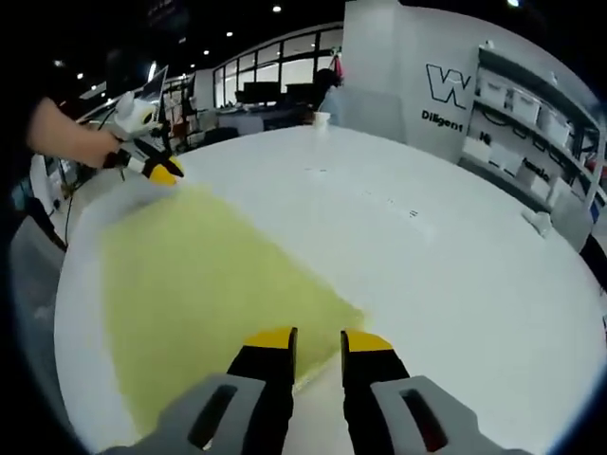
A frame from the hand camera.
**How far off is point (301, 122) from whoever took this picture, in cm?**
213.8

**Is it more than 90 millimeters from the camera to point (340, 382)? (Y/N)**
Y.

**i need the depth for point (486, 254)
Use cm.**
22.4

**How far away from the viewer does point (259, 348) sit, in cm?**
8.3

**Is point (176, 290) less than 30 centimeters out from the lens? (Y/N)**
Y.

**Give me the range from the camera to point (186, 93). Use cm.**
195.8

